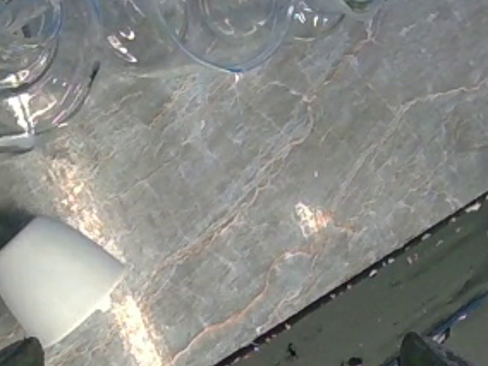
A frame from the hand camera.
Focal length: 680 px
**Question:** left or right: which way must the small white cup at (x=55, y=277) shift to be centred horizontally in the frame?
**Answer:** right

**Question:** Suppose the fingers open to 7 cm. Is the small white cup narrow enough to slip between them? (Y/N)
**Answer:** Y

